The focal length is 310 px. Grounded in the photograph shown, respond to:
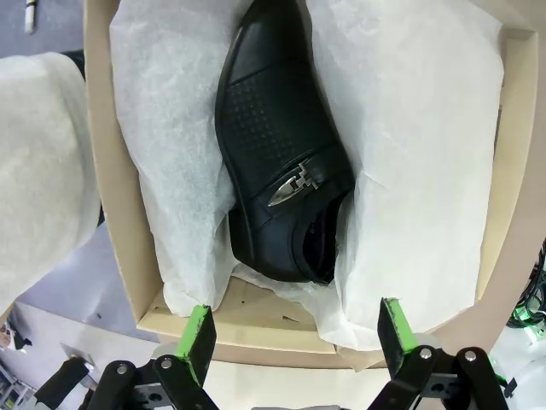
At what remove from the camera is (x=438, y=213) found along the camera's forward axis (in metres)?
0.251

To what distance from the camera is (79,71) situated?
404 mm

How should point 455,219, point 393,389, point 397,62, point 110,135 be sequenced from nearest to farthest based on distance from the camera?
1. point 393,389
2. point 397,62
3. point 110,135
4. point 455,219

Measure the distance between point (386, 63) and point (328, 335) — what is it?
0.739ft

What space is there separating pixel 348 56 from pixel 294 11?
0.080 m

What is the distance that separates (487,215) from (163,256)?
368 mm

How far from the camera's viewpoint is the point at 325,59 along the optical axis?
0.196 m

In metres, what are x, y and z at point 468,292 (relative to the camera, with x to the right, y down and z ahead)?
(0.241, 0.098, 0.316)

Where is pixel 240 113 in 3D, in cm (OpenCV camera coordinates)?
(-2.4, -7.6, 22.8)

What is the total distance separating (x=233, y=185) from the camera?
0.859 ft

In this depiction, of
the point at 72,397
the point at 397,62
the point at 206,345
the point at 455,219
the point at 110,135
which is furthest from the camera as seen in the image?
the point at 72,397

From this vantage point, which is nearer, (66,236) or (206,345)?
(206,345)

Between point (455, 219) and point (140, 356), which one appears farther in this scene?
point (140, 356)

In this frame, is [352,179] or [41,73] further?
[41,73]

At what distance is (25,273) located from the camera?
299mm

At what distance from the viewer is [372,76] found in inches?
6.84

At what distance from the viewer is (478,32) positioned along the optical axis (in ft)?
0.676

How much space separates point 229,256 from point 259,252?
0.171 feet

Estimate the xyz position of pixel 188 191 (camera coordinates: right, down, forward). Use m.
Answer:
(-0.069, -0.017, 0.248)

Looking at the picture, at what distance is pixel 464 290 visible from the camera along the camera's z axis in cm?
31.2

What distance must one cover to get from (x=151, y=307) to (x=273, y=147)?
224 mm

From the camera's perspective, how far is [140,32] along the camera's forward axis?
202 millimetres

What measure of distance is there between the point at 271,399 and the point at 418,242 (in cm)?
32.7
